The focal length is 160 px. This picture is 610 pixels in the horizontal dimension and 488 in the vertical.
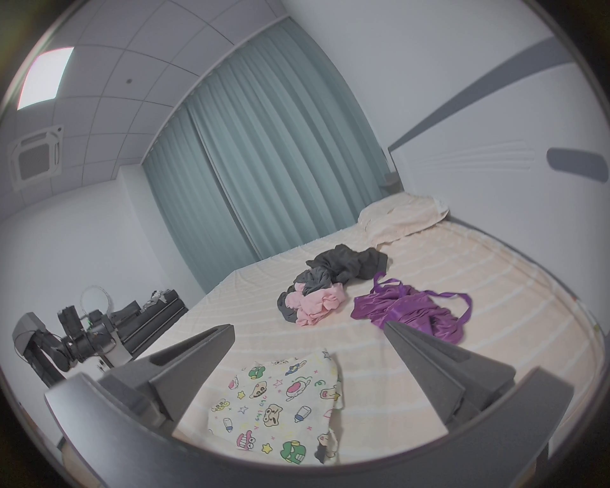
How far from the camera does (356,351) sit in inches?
13.28

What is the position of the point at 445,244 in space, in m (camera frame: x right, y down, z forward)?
(0.536, -0.002, 0.504)

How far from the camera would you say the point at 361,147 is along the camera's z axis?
1.396m

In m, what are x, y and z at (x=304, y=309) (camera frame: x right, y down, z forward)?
(0.000, 0.209, 0.515)

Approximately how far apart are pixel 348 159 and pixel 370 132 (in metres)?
0.337

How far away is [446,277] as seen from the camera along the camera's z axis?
383 millimetres

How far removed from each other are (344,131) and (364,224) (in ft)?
3.373

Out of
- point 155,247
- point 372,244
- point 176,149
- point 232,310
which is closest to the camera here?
point 372,244

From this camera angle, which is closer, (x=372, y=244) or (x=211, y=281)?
(x=372, y=244)

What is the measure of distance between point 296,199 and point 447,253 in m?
1.451

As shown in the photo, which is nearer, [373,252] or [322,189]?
[373,252]

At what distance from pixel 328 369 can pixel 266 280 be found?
83.6cm

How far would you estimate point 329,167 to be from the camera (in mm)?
1498

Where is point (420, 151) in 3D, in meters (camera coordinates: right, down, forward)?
(0.566, -0.457, 0.630)

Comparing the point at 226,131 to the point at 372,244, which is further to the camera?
the point at 226,131

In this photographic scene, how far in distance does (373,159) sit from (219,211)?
1900 mm

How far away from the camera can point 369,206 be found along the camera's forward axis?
1.201 m

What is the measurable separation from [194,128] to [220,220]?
4.378 feet

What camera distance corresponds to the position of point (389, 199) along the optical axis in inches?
43.50

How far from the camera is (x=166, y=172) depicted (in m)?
1.993

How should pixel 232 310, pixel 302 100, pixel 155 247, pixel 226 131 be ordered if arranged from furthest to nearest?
pixel 155 247
pixel 226 131
pixel 302 100
pixel 232 310

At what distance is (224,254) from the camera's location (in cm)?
219.2

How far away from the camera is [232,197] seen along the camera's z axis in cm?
185.5
